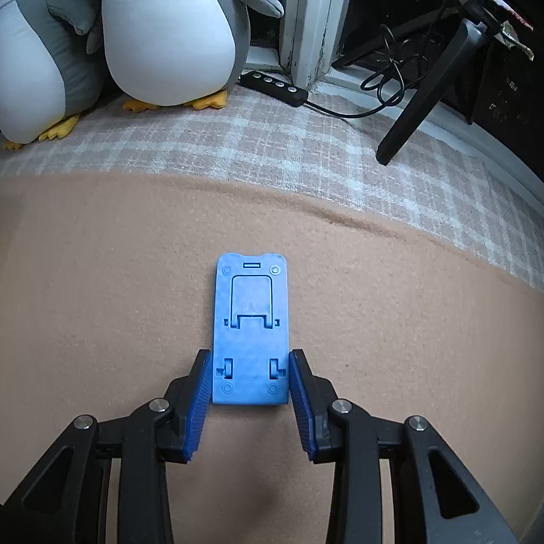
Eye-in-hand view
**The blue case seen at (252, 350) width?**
3.6 centimetres

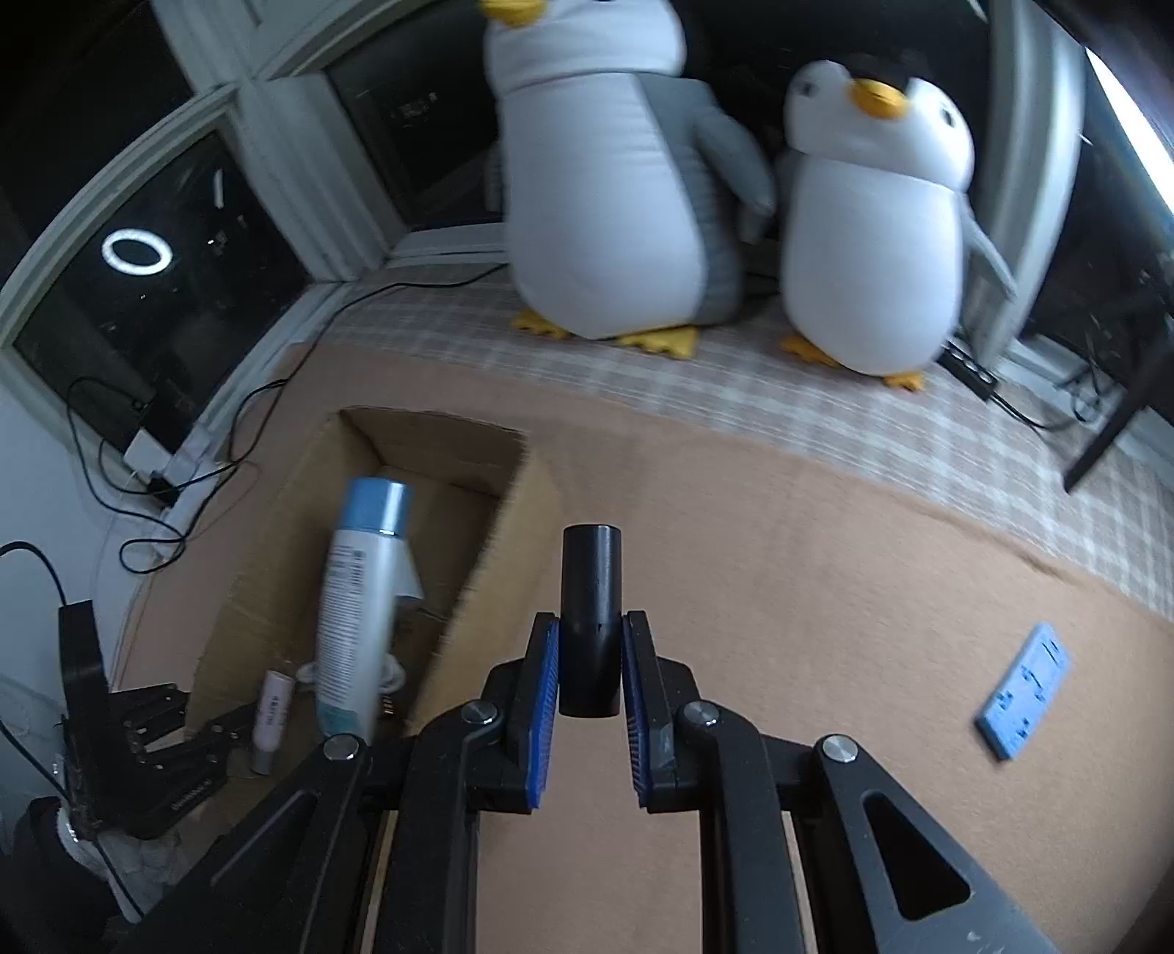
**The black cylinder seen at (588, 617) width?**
1.6 centimetres

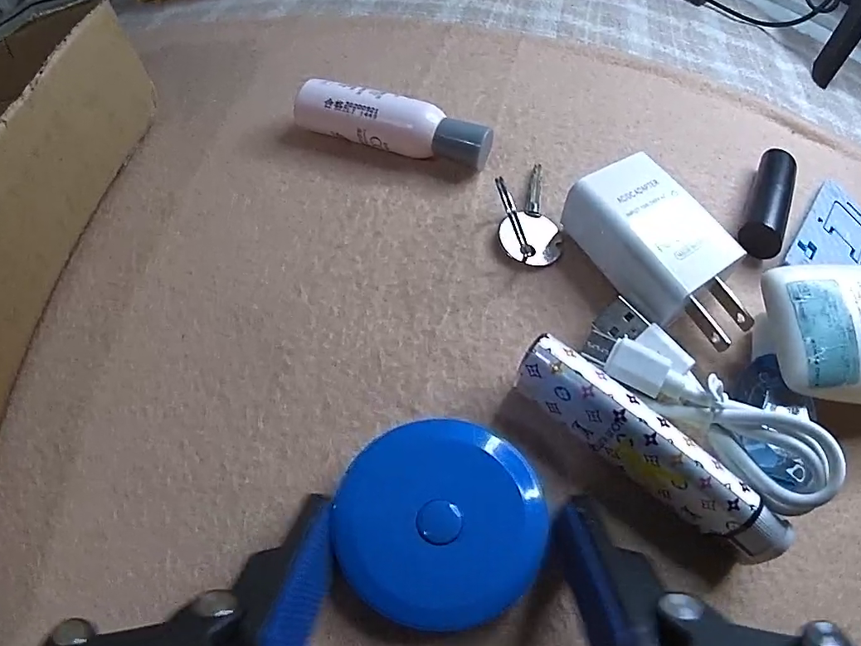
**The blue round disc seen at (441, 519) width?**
4.9 centimetres

